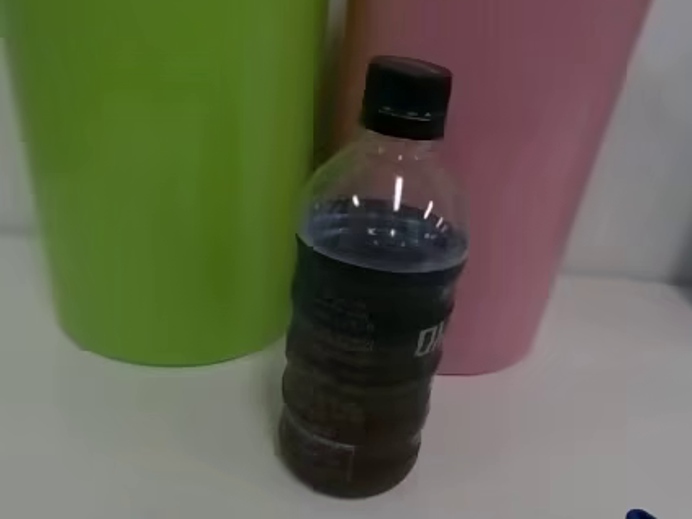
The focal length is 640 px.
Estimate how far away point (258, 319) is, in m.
0.376
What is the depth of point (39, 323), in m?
0.387
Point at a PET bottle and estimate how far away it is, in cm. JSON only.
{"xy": [369, 304], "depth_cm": 24.0}
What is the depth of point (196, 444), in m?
0.314
